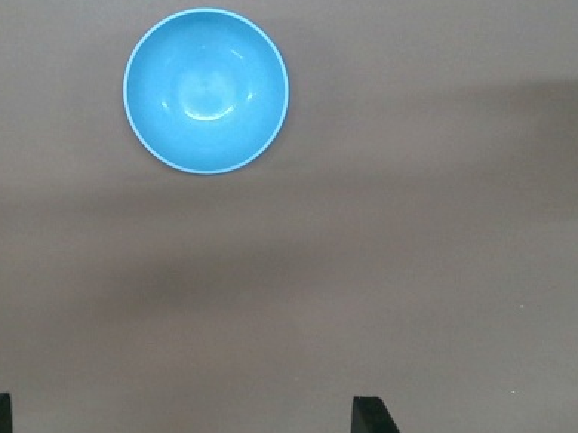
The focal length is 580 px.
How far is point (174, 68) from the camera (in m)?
0.49
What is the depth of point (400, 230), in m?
0.56
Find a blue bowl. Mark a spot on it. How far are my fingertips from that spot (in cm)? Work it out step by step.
Where the fingertips would meet: pixel (184, 409), depth ~ 16.4 cm
Blue bowl: pixel (208, 91), depth ~ 50.4 cm
Forward = object depth - fingertip depth = 50.4 - 16.4 = 34.0 cm
Right of the fingertips ~ -0.1 cm
Down from the fingertips ~ -15.0 cm
Straight-line distance = sqrt(forward**2 + right**2 + down**2) = sqrt(34.0**2 + (-0.1)**2 + (-15.0)**2) = 37.2 cm
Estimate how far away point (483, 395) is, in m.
0.61
